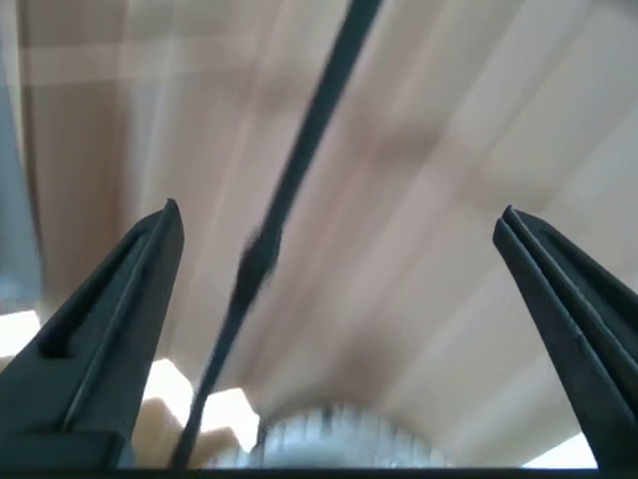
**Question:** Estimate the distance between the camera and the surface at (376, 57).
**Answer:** 49.1 centimetres.

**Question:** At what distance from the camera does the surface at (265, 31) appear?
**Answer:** 48.0 centimetres.

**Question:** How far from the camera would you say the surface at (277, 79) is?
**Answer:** 51.3 centimetres.

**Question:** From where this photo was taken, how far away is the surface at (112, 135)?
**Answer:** 58.7 centimetres.

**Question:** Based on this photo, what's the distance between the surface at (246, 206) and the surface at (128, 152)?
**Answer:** 18.0 centimetres.

